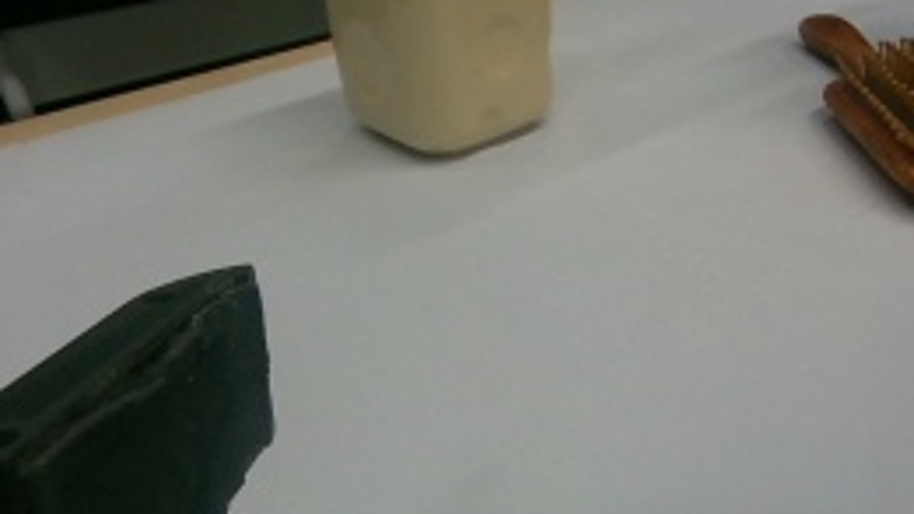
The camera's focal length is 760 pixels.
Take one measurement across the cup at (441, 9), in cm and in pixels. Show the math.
True size ≈ 9.8 cm
Endpoints: (330, 17), (547, 3)
Size in pixels = √((547 − 330)² + (17 − 3)²) = 217 px
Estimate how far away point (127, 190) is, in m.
0.34
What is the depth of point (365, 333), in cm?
24.3
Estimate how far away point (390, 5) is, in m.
0.31
